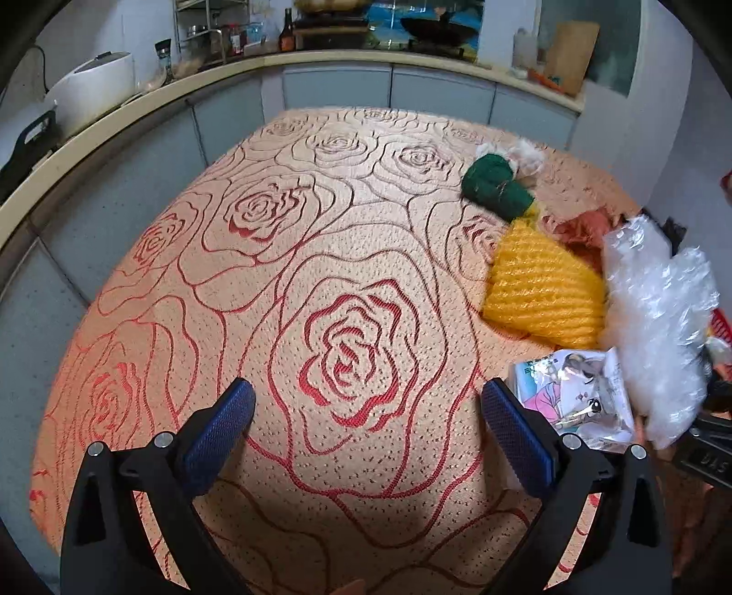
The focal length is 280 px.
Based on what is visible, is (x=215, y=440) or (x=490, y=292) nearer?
(x=215, y=440)

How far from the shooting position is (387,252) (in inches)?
6.77

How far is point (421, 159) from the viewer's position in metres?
0.265

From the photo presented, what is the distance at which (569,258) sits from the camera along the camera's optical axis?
134mm

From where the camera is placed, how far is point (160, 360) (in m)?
0.119

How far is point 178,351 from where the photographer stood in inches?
4.87

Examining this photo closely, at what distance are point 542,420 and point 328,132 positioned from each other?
0.371m

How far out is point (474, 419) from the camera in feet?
0.361

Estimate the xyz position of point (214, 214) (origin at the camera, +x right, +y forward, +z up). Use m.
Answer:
(-0.123, 0.198, 0.072)

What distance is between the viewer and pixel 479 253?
0.579 feet

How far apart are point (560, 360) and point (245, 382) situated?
0.142 metres

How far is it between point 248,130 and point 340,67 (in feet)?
1.206

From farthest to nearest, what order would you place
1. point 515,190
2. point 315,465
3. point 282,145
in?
point 282,145, point 515,190, point 315,465

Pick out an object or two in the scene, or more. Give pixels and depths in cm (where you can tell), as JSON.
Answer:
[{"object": "rose-patterned tablecloth", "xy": [293, 256], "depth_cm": 16.8}, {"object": "printed wrapper", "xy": [572, 393]}, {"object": "crumpled clear plastic bag", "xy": [659, 320]}, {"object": "yellow foam net", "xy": [539, 288]}]

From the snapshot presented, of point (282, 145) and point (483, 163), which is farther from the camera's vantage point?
point (282, 145)

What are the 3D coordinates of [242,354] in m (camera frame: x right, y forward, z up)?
(-0.059, 0.126, -0.024)

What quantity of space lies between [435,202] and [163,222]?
9.29 inches

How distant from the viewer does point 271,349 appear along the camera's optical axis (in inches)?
5.05
